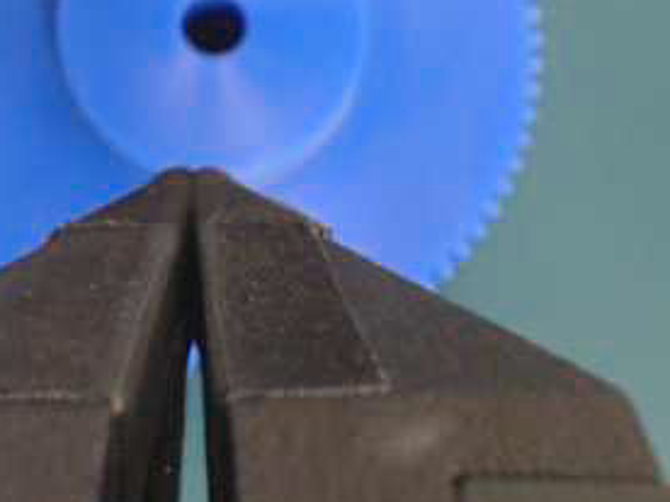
(1) The point at (x=549, y=243) is how far from the camera?
Solution: Close to 29.7 centimetres.
(2) depth from camera for the point at (x=360, y=112)
Solution: Looks like 27.8 centimetres.
(3) Do you think the point at (x=229, y=27) or the point at (x=642, y=474) is closer to the camera?
Solution: the point at (x=642, y=474)
(4) Which has more distance from the camera: the point at (x=234, y=98) or the point at (x=110, y=221)?
Solution: The point at (x=234, y=98) lies farther out.
(5) Next, the distance between the point at (x=234, y=98) and the point at (x=6, y=495).
Solution: It comes to 18.3 centimetres.
(6) Tell me the distance from the viewpoint to the point at (x=6, y=495).
Solution: Approximately 8.9 centimetres.
